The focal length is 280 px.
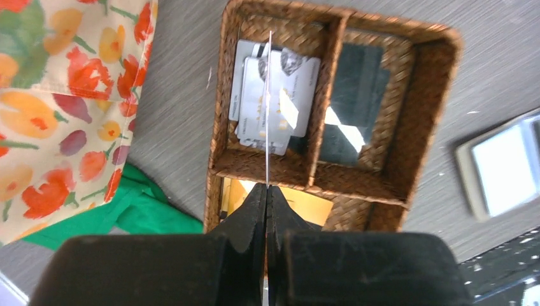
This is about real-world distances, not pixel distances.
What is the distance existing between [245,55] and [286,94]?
60 millimetres

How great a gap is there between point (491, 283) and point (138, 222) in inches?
18.48

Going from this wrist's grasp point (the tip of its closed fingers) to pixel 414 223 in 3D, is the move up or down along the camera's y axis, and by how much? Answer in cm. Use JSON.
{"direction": "down", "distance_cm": 6.9}

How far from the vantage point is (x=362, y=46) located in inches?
11.21

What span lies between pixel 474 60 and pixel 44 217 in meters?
0.409

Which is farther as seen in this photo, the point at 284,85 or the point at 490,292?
the point at 490,292

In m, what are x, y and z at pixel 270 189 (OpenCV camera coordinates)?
(0.000, 0.016, 0.133)

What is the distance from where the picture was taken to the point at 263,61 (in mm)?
291

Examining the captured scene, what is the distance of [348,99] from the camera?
297mm

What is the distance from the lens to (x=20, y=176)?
0.157m

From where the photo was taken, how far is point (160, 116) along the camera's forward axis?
1.069 feet

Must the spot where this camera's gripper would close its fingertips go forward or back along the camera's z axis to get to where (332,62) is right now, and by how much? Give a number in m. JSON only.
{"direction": "forward", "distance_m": 0.076}

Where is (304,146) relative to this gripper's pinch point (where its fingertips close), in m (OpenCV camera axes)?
(0.042, -0.028, 0.169)

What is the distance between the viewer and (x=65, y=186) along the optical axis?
196 millimetres

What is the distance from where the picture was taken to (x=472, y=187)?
0.320m

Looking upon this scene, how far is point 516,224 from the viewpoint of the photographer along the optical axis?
0.339 m

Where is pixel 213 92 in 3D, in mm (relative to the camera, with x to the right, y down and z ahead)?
(-64, -72, 314)

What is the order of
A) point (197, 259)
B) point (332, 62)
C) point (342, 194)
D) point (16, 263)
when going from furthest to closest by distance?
point (16, 263) > point (342, 194) > point (332, 62) > point (197, 259)

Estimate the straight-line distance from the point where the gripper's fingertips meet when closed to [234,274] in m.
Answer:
0.104

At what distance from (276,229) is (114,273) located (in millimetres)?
56

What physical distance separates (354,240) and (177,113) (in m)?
0.319

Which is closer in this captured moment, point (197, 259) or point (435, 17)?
point (197, 259)

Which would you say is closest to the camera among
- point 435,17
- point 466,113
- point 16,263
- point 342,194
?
point 342,194

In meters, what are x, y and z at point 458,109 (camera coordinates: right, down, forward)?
(0.209, -0.051, 0.303)

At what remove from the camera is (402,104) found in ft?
0.990

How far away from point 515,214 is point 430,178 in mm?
118

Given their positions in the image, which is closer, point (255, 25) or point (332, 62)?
point (332, 62)
